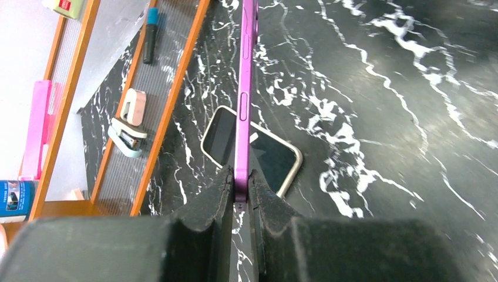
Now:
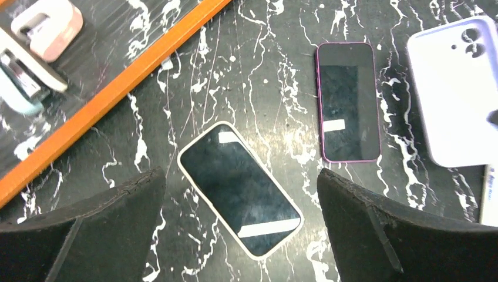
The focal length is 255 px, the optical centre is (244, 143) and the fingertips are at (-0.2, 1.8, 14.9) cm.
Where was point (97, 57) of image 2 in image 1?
[157, 110]
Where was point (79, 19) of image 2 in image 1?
[143, 95]
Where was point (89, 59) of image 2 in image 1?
[154, 113]
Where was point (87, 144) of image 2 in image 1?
[165, 164]
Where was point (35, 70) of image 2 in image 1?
[131, 133]
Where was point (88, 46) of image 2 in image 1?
[152, 106]
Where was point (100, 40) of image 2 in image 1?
[156, 99]
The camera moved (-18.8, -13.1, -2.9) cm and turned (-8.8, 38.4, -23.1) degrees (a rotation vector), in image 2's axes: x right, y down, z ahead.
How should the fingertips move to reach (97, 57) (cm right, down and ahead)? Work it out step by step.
Match in image 1: (157, 110)
Lens distortion: small
Without the rotation = (157, 110) rotated by (8.8, -38.4, 23.1) degrees = (-103, -81)
Disparity in x = -103 - 97 = -200 px
Pixels from centre = -103 - 244 = -347 px
Depth = (focal length · move right - pixels from centre · move ahead) / disparity = (255 · (-18.8) - (-347) · (-2.9)) / (-200) = (-4794 - 1006.3) / (-200) = -5800.3 / (-200) = 29.0 cm
Right of the camera ≈ -16.9 cm
Down from the camera ≈ -9.9 cm
From the fingertips = (right, down, depth) - fingertips = (-16.9, -9.9, 29.0) - (-0.2, 1.8, 14.9) = (-16.7, -11.7, 14.1) cm
Between the fingers? no
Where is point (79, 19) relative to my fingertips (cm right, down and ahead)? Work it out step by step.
Match in image 1: (143, 95)
Lens distortion: small
Without the rotation = (143, 95) rotated by (8.8, -38.4, 23.1) degrees = (-134, -130)
Disparity in x = -134 - 79 = -213 px
Pixels from centre = -134 - 244 = -378 px
Depth = (focal length · move right - pixels from centre · move ahead) / disparity = (255 · (-18.8) - (-378) · (-2.9)) / (-213) = (-4794 - 1096.2) / (-213) = -5890.2 / (-213) = 27.7 cm
Right of the camera ≈ -18.2 cm
Down from the camera ≈ -13.7 cm
From the fingertips = (right, down, depth) - fingertips = (-18.2, -13.7, 27.7) - (-0.2, 1.8, 14.9) = (-18.0, -15.5, 12.8) cm
Between the fingers? no
